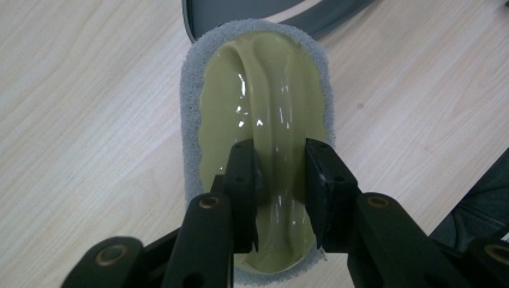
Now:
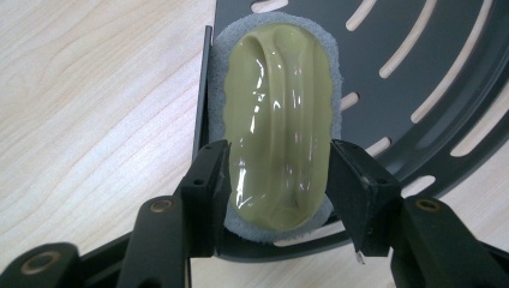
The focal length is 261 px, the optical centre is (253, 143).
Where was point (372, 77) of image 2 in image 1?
out of view
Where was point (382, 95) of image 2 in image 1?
out of view
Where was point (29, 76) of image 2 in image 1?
out of view
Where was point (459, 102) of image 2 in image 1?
out of view
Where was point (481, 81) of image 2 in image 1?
out of view
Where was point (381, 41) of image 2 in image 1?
out of view
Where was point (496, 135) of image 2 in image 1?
out of view
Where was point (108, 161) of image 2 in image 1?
[115, 14]
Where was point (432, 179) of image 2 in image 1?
out of view
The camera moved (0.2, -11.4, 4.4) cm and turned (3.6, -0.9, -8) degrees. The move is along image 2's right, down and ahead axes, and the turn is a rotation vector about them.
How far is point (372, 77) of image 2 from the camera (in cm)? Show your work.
In image 1: out of view, so can't triangulate
Depth by eye ≈ 18.1 cm
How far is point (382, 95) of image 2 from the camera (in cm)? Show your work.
In image 1: out of view, so can't triangulate
Depth by eye ≈ 18.2 cm
